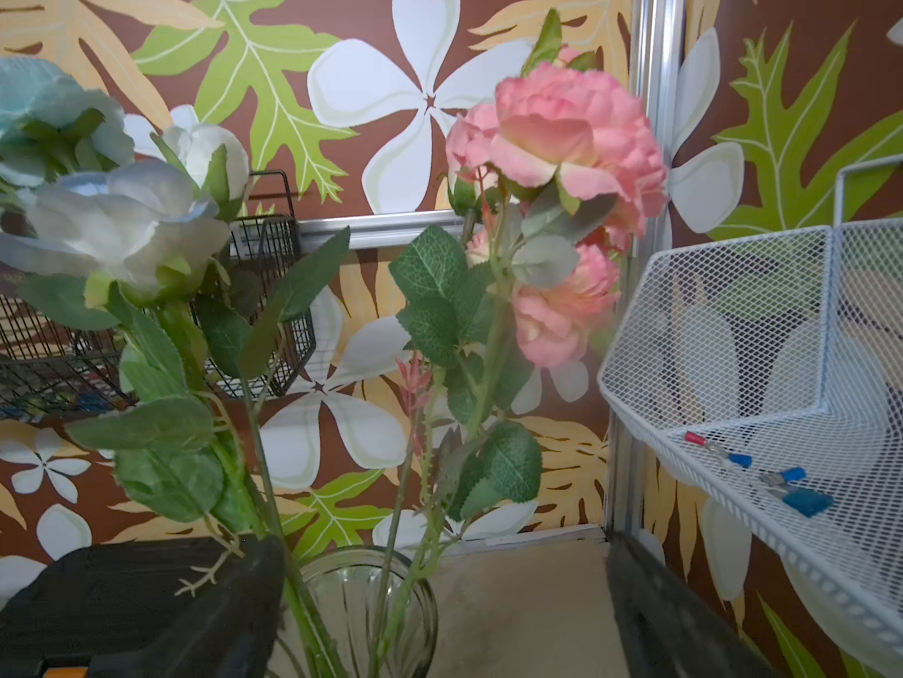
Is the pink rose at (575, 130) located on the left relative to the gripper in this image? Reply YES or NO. NO
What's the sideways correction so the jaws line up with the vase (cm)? 5.7cm left
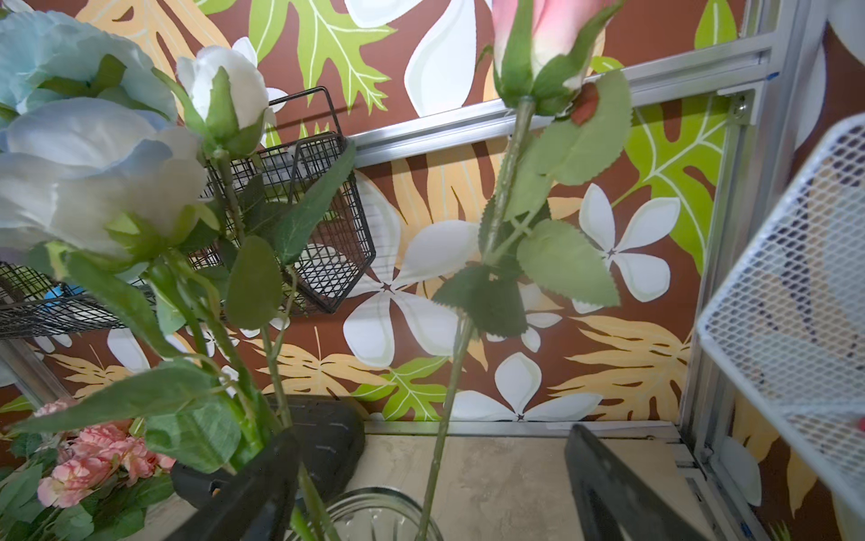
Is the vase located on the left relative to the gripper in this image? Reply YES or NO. YES
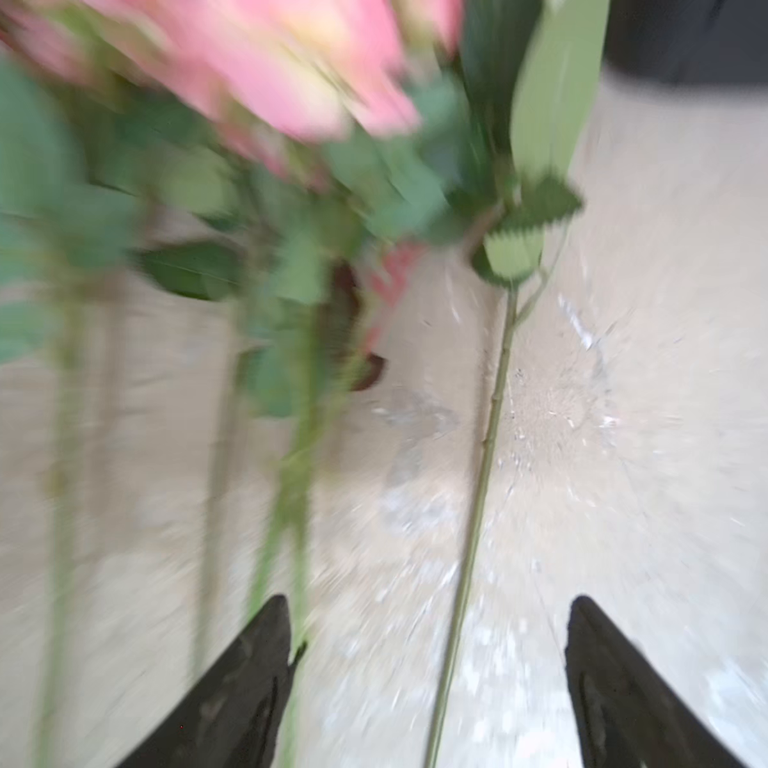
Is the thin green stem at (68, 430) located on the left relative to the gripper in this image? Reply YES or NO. YES
